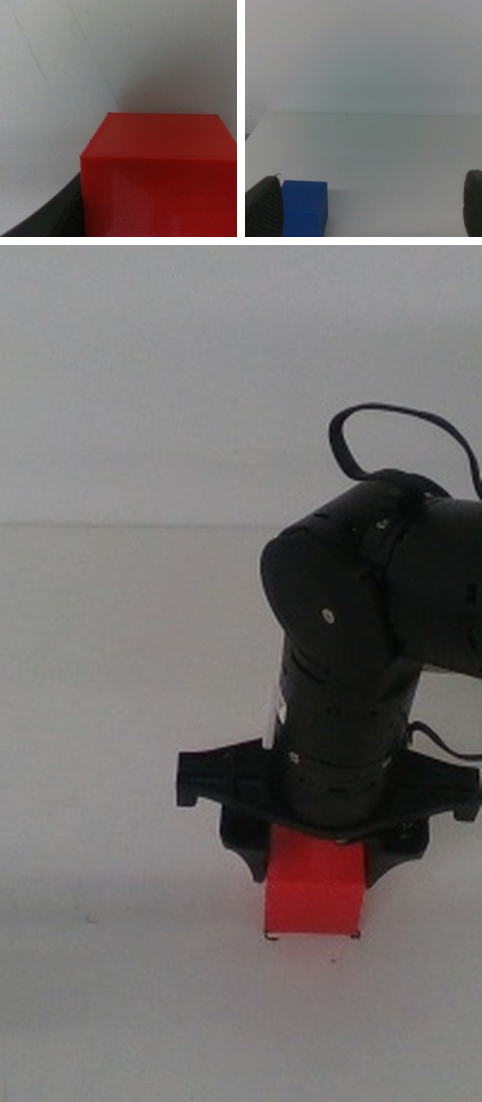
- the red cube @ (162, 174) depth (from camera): 9 centimeters
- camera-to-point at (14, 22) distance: 14 centimeters
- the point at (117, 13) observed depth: 13 centimeters
